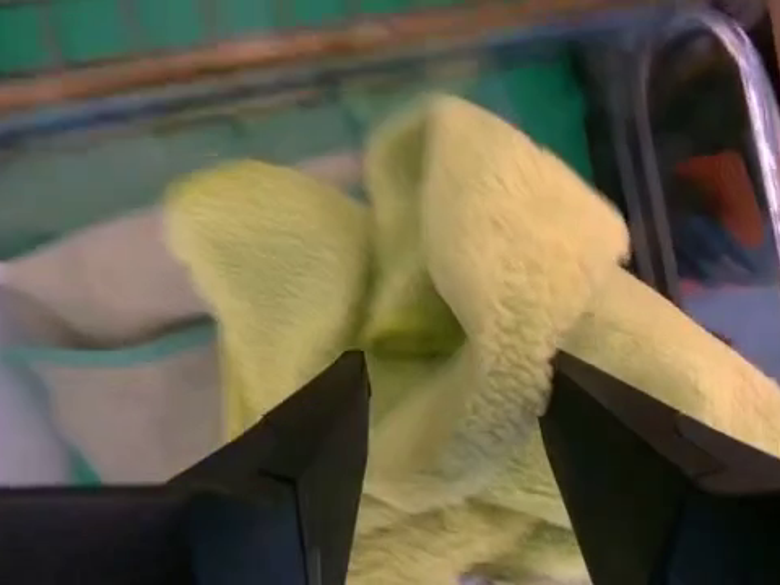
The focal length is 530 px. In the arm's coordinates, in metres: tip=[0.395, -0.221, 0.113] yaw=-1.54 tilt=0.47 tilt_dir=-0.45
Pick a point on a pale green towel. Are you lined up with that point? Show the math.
Pale green towel: pixel (481, 325)
Where the gripper would land: (451, 382)
Offset right in the picture ~ 0.001 m
Offset up in the picture ~ 0.012 m
Picture right, in the arm's axes = (cos(yaw), sin(yaw)) = (cos(-1.54), sin(-1.54)) = (0.031, -1.000)
Picture up, in the arm's axes = (-sin(yaw), cos(yaw)) = (1.000, 0.031)
Move = offset right * picture right + offset up * picture up = 0.001 * (0.031, -1.000) + 0.012 * (1.000, 0.031) = (0.012, -0.001) m
New position = tip + move = (0.395, -0.221) + (0.012, -0.001) = (0.407, -0.222) m
Length of the move = sqrt(0.012**2 + (-0.001)**2) = 0.012 m
Lined up (within 0.02 m)? 0.012 < 0.02, so yes
